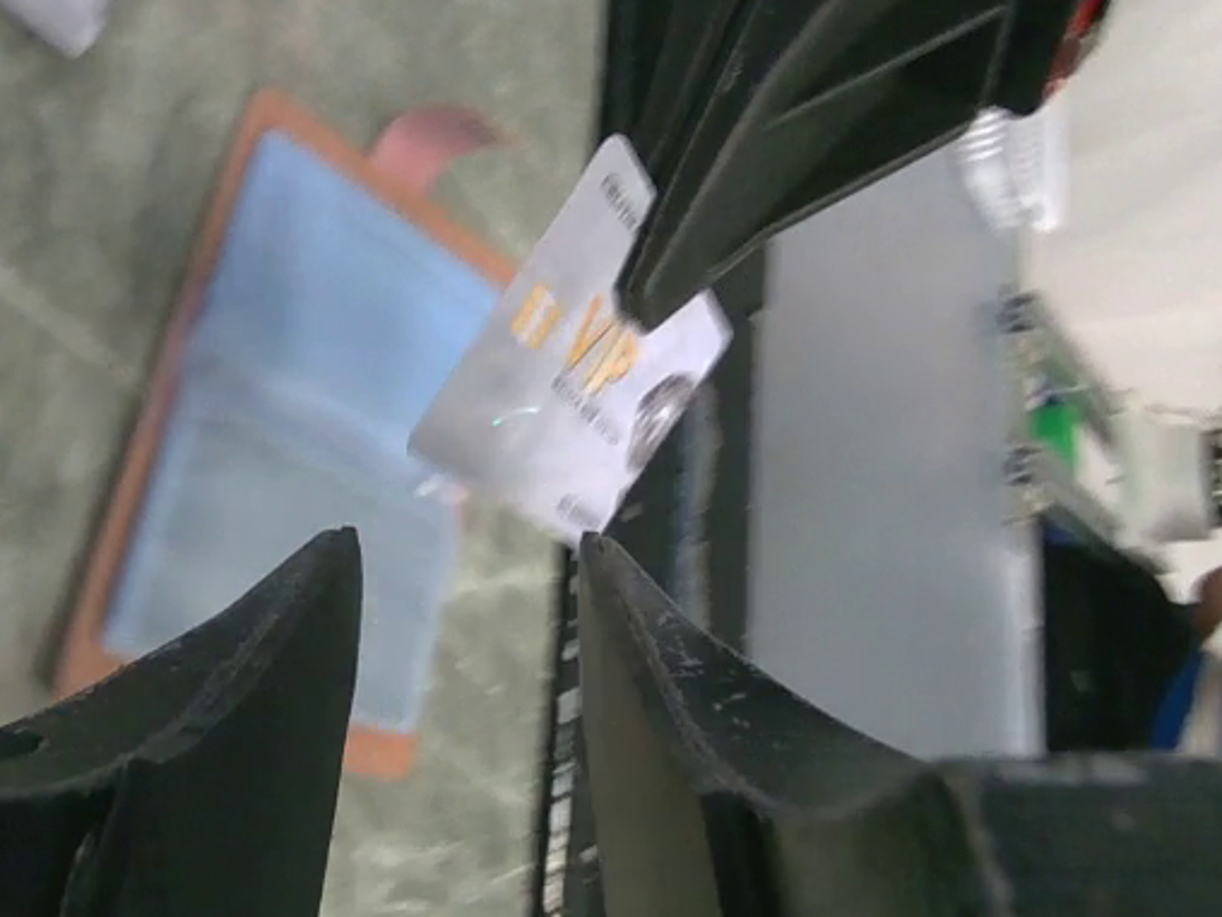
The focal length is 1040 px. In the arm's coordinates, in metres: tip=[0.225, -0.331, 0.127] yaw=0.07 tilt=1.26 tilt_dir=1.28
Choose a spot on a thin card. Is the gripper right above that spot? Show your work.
Thin card: pixel (552, 415)
Going straight down, the gripper lands at: (90, 585)
Offset right in the image ≈ 0.025 m
Offset up in the image ≈ 0.026 m
Image right, in the arm's axes = (cos(yaw), sin(yaw)) = (cos(0.07), sin(0.07)) = (0.998, 0.070)
Image up, in the arm's axes = (-sin(yaw), cos(yaw)) = (-0.070, 0.998)
Move = offset right × image right + offset up × image up = 0.025 × (0.998, 0.070) + 0.026 × (-0.070, 0.998) = (0.023, 0.028) m
Target = tip + move = (0.225, -0.331) + (0.023, 0.028) = (0.248, -0.303) m
Distance to move = √(0.023² + 0.028²) = 0.036 m
Lined up (within 0.02 m)? 0.036 ≥ 0.02, so no
